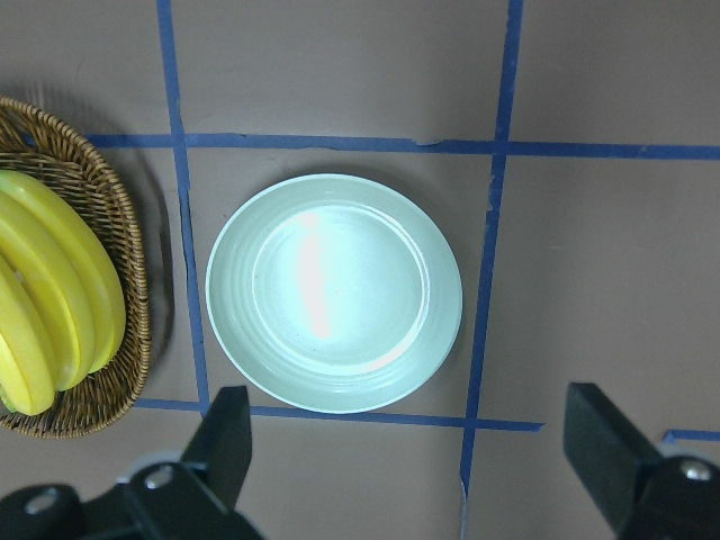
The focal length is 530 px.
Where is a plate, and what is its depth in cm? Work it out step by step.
Position in the image: (333, 291)
Edge pixels: (206, 293), (460, 293)
Apparent span = 460 − 206 = 254 px
Real span ≈ 19.5 cm
Distance = focal length × real span ÷ apparent span = 530 × 19.5 ÷ 254 = 40.7 cm
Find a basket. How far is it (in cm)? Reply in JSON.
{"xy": [41, 146], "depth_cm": 39.2}
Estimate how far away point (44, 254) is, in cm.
35.2
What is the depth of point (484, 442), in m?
0.46
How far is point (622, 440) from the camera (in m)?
0.11
